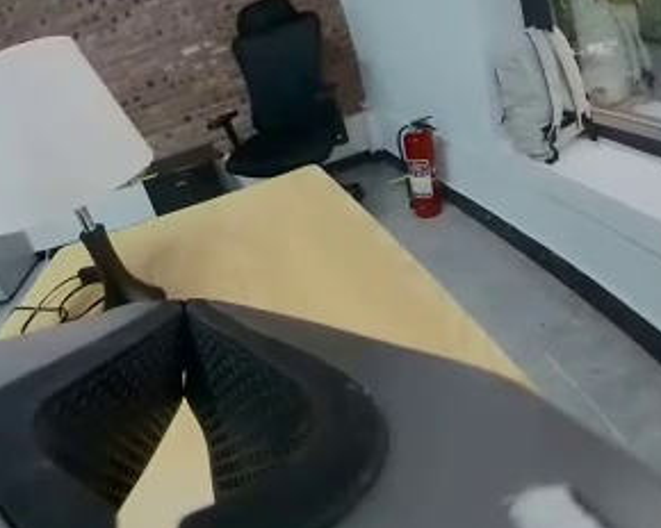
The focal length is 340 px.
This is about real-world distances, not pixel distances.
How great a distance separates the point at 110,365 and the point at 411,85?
1.863 metres

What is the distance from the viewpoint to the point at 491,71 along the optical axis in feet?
3.766

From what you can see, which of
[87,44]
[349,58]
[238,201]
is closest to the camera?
[238,201]

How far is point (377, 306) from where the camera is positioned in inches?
15.18

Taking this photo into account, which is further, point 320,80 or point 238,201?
point 320,80

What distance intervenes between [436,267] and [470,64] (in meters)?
0.780

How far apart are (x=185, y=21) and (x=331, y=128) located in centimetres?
109.2

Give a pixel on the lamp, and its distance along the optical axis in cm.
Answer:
(51, 133), 21.6 cm

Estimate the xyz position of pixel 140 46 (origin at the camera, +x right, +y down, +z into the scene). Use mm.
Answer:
(-1051, -1236, 1506)

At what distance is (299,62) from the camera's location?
1.526m

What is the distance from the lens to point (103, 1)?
1268 mm

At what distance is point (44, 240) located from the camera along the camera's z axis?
1958mm

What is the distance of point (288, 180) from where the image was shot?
2.240ft

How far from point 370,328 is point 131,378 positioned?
0.296 meters

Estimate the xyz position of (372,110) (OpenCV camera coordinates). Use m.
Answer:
(0.320, -0.957, 2.182)

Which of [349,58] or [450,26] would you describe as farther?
[349,58]

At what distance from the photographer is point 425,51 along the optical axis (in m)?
1.402

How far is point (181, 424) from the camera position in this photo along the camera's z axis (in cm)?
30.3
